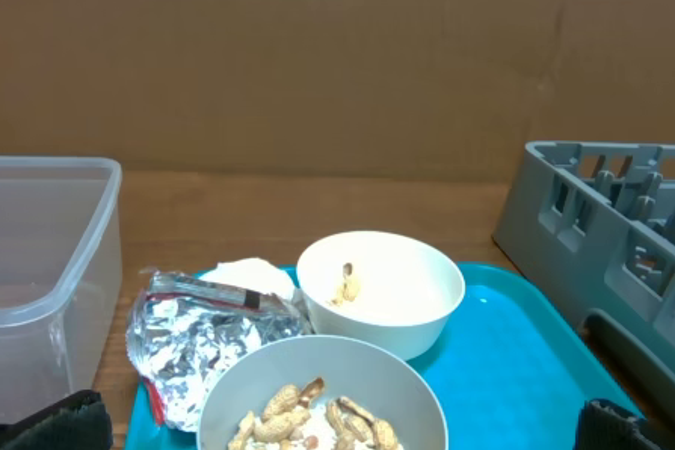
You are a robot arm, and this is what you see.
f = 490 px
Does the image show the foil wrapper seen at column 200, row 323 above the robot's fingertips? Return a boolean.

true

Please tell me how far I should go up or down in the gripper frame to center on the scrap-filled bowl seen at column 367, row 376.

down: 122 millimeters

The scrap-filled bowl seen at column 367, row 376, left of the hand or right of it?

right

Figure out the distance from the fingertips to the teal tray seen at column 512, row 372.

281 millimeters

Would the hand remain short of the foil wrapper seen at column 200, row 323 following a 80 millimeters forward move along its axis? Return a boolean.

true

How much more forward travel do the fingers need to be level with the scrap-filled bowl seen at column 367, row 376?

151 millimeters

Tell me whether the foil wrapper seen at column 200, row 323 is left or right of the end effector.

left

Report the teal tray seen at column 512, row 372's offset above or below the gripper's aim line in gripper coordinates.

down: 160 millimeters

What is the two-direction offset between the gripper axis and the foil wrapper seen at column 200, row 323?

left: 85 millimeters and down: 97 millimeters

